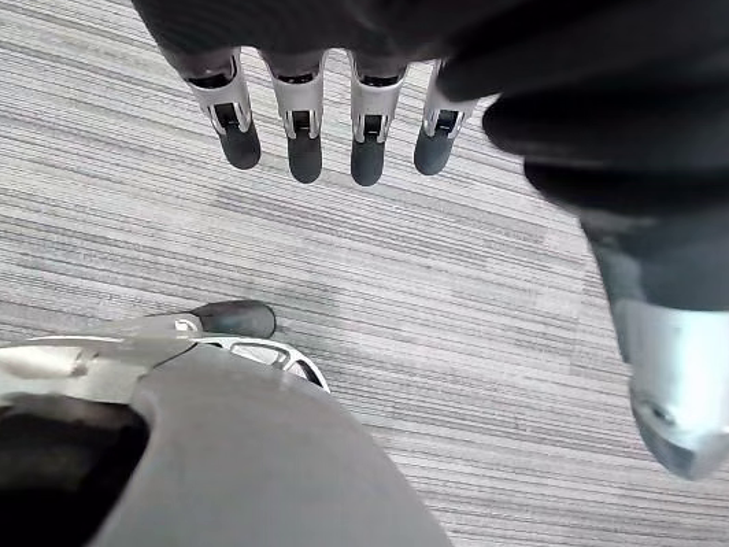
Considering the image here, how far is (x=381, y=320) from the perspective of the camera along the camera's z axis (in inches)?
24.80

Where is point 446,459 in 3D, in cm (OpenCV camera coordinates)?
(12.5, 28.4, 64.2)

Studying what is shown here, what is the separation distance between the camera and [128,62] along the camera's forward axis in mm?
570

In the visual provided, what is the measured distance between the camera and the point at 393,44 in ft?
0.240

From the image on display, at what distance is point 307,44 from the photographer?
0.079m

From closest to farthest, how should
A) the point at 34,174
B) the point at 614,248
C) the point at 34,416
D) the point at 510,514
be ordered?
1. the point at 614,248
2. the point at 34,416
3. the point at 34,174
4. the point at 510,514

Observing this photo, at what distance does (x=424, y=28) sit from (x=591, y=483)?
2.704 ft

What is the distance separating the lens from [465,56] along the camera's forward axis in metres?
0.070

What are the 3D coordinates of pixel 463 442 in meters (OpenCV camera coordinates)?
(0.154, 0.260, 0.650)

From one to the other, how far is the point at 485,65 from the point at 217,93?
0.087 metres

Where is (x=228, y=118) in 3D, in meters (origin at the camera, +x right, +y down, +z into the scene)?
(-0.045, -0.051, 0.138)

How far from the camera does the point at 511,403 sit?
0.672 metres

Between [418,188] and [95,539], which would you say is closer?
[95,539]

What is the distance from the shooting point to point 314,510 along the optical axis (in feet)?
0.311

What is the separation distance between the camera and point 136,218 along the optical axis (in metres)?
0.560

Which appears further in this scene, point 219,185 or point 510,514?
point 510,514

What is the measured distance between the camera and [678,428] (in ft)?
0.317

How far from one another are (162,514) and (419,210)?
59.9 centimetres

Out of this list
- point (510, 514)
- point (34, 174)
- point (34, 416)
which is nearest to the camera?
point (34, 416)

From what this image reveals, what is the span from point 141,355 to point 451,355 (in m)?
0.550

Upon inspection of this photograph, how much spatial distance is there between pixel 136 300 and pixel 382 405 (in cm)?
37.7

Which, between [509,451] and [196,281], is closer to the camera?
[196,281]

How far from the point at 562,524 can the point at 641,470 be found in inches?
6.76
